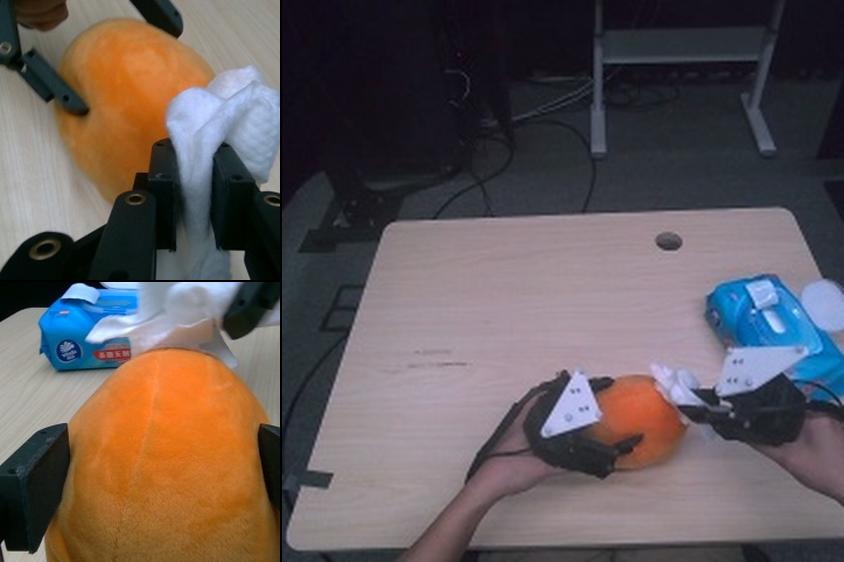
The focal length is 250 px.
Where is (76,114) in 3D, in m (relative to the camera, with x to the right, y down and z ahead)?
(-0.036, -0.015, 0.151)

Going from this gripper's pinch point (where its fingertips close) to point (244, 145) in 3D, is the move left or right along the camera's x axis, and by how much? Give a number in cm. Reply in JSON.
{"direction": "right", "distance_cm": 2.1}

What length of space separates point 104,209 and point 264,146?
14.9cm

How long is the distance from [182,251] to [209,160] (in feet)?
0.101

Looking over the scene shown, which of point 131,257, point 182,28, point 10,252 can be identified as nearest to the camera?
point 131,257

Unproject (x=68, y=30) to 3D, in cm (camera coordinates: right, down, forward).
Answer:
(-8.5, -13.1, 31.2)

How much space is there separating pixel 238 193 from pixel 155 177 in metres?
0.024

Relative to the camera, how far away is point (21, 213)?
20.7 centimetres

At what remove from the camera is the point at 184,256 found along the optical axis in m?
0.081

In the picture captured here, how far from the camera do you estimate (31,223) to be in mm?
203

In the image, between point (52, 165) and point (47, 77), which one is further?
point (52, 165)

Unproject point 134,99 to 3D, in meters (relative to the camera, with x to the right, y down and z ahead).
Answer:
(-0.002, -0.021, 0.131)

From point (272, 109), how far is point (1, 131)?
23.0 centimetres

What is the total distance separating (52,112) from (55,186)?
0.075m

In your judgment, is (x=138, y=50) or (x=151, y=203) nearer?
(x=151, y=203)

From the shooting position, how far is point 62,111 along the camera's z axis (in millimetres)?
165

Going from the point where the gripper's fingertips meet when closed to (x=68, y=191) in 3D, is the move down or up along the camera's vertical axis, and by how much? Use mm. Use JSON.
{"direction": "down", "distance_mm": 36}

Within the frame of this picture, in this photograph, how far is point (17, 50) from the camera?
0.136m

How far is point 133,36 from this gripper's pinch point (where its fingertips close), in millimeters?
74

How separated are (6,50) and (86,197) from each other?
0.124 metres

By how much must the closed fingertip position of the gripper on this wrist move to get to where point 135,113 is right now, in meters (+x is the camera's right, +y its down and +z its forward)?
(-0.021, -0.020, 0.020)

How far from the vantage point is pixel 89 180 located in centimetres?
22.1

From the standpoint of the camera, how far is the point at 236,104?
0.088 m

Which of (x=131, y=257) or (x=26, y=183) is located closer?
(x=131, y=257)

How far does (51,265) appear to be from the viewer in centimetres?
5.0

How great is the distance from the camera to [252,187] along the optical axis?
6.8 centimetres

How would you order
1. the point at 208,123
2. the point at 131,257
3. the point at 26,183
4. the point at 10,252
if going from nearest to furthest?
the point at 131,257 < the point at 208,123 < the point at 10,252 < the point at 26,183
